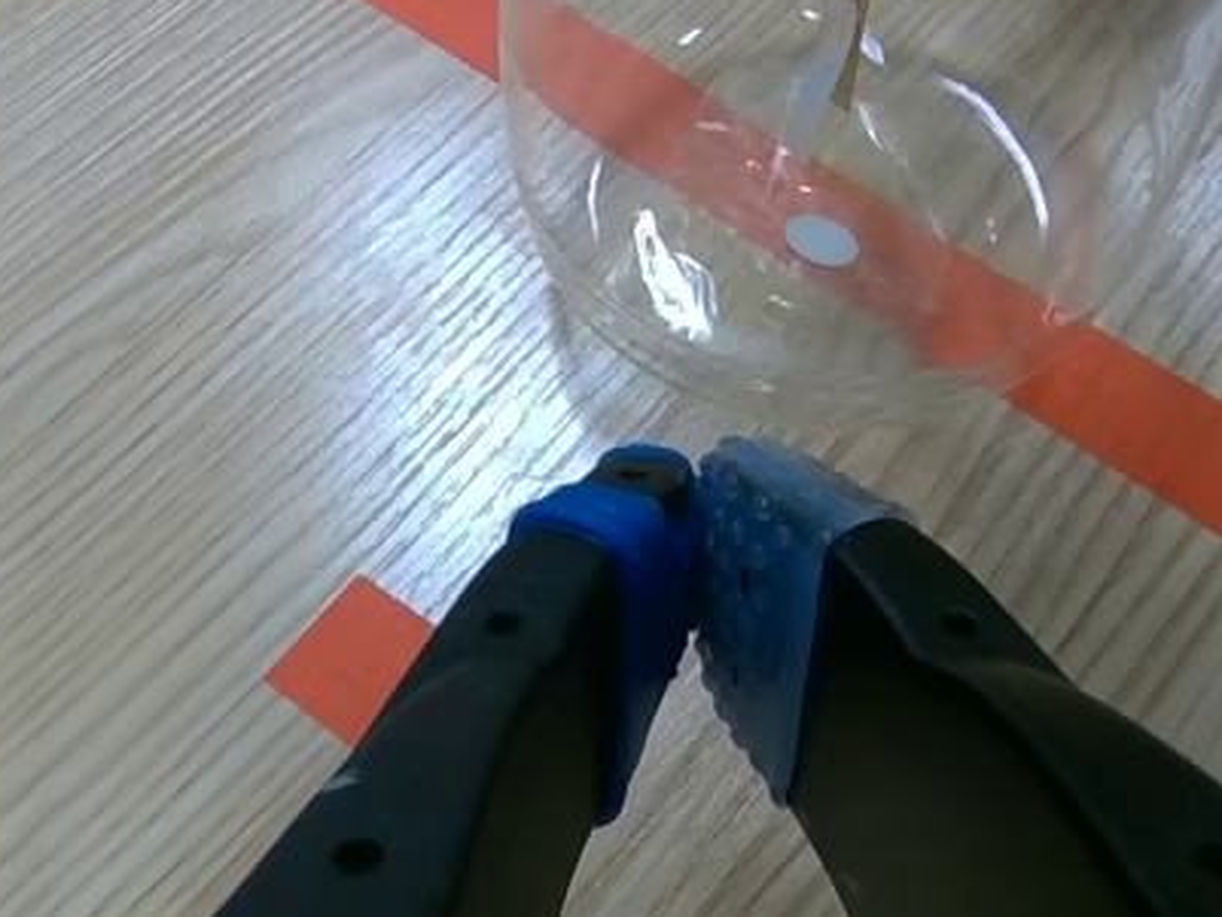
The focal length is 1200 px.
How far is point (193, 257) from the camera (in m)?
0.203
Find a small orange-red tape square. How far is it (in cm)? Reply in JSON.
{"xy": [336, 674], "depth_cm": 16.7}
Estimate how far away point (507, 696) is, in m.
0.083
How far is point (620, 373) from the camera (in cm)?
18.7
